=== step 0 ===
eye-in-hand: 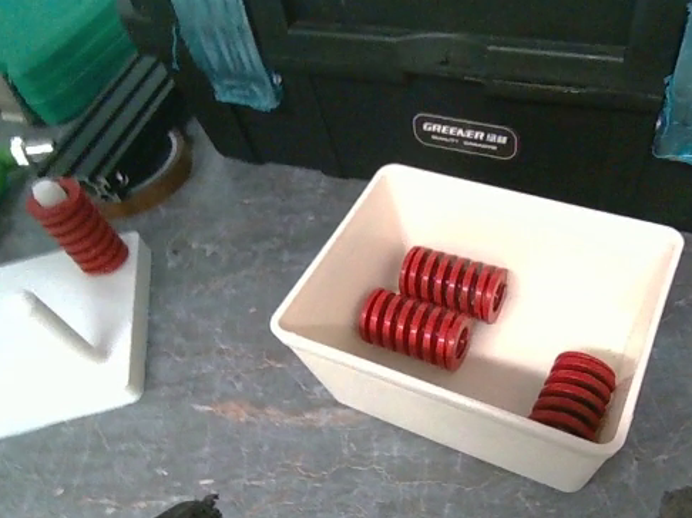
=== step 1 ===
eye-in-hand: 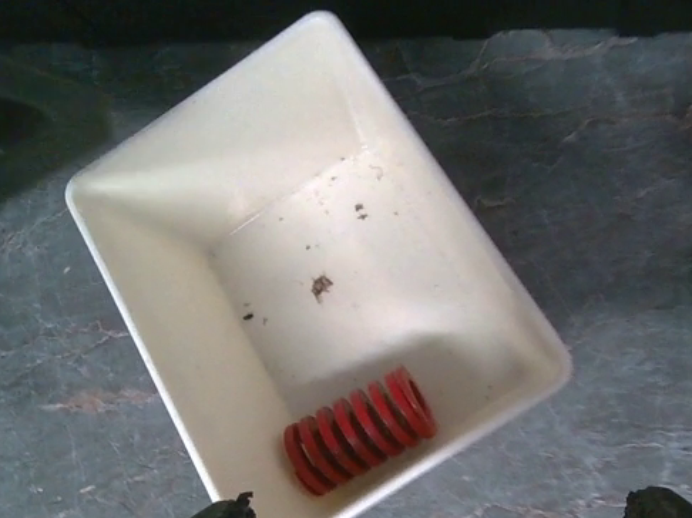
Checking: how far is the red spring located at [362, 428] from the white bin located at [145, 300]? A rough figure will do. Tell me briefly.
0.09 meters or so.

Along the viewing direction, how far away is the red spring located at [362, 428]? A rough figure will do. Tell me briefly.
Depth: 0.20 meters.

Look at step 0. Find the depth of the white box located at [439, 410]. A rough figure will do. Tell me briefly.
0.22 meters, roughly.

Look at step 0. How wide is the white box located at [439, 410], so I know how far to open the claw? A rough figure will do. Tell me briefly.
Somewhere near 0.14 meters.

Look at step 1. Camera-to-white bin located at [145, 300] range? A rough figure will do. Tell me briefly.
0.18 meters from the camera.

